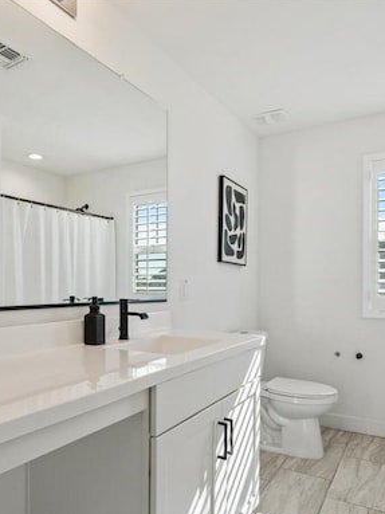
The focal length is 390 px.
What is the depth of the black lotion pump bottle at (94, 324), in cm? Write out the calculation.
Opposite edges: (94, 296), (94, 345)
Real size ≈ 18.8 cm
Size in the image = 345 - 296 = 49 px
Distance from the camera = focal length · real size / size in the image = 390 · 18.8 / 49 = 149.6 cm
